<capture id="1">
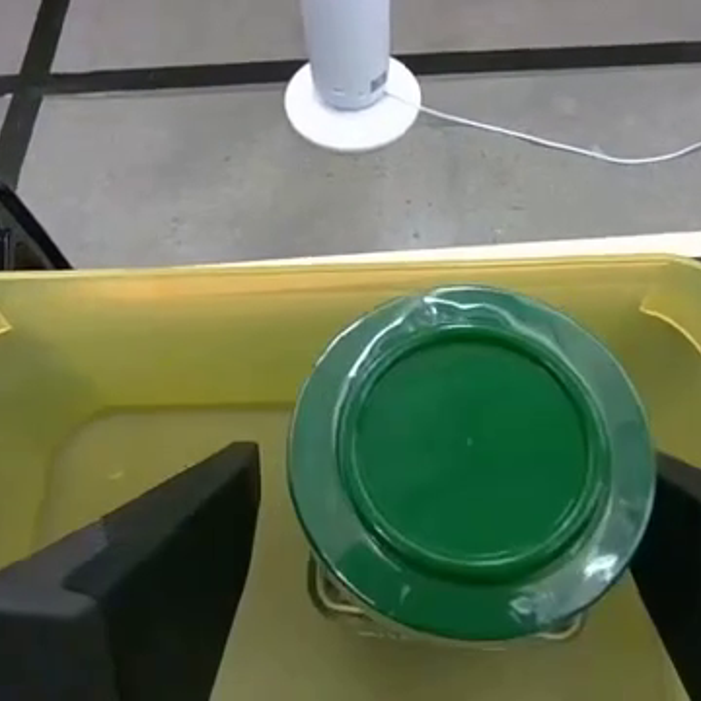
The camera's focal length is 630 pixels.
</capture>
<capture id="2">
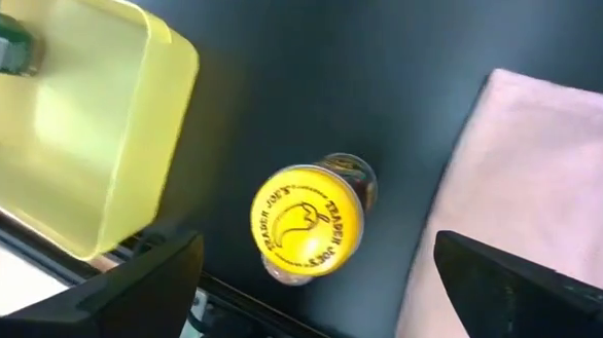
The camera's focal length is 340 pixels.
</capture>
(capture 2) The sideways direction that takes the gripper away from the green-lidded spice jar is right.
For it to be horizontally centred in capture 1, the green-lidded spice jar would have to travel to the left.
